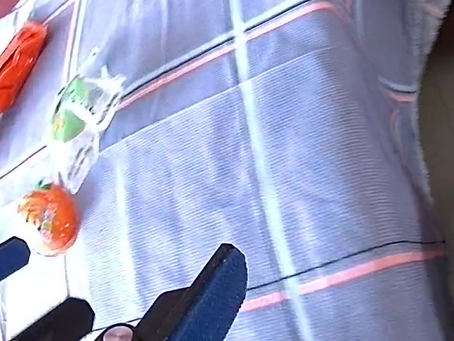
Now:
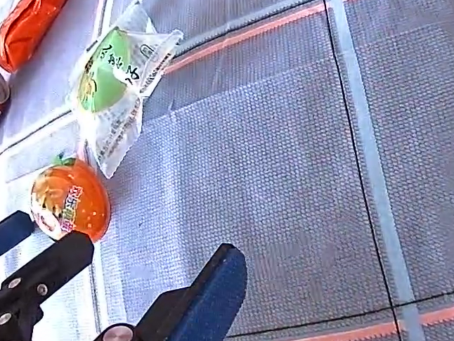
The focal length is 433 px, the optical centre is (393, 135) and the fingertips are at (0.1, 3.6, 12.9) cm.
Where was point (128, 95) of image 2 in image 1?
[87, 129]
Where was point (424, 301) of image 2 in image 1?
[301, 274]
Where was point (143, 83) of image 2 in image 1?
[98, 118]
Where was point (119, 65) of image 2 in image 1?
[79, 105]
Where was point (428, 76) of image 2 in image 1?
[303, 96]
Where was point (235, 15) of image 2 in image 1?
[167, 59]
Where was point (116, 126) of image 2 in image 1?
[79, 154]
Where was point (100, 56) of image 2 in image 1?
[66, 99]
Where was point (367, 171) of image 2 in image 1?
[258, 174]
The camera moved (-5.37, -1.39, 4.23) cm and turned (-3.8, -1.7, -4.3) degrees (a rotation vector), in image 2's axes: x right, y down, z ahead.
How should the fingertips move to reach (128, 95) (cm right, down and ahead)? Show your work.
Same point in image 1: (87, 129)
Lens distortion: too large to triangulate
Estimated depth ≈ 18.6 cm
Right of the camera ≈ -13.2 cm
Down from the camera ≈ -2.0 cm
From the fingertips = (right, down, depth) - fingertips = (-13.2, -2.0, 18.6) - (0.1, 3.6, 12.9) = (-13.3, -5.6, 5.7) cm
Between the fingers? no
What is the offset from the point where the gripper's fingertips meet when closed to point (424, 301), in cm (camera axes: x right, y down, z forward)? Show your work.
Same point in image 1: (301, 274)
Lens distortion: too large to triangulate
Estimated depth ≈ 15.6 cm
Right of the camera ≈ 1.2 cm
Down from the camera ≈ 6.3 cm
From the fingertips = (right, down, depth) - fingertips = (1.2, 6.3, 15.6) - (0.1, 3.6, 12.9) = (1.1, 2.7, 2.7) cm
Between the fingers? no
